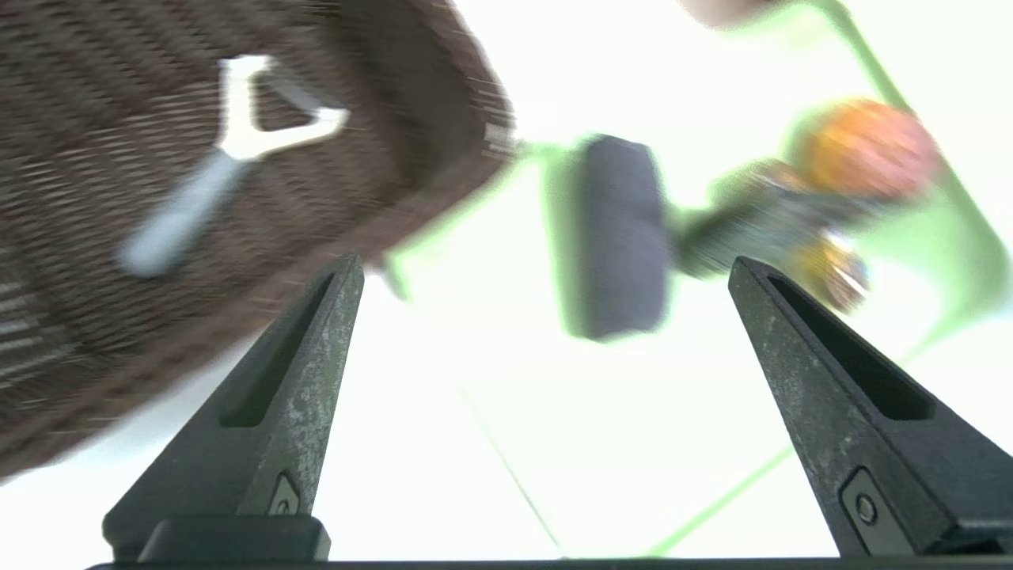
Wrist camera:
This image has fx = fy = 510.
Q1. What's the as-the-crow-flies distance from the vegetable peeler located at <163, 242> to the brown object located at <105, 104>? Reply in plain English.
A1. Taking depth into account, the vegetable peeler located at <163, 242> and the brown object located at <105, 104> are 9.1 centimetres apart.

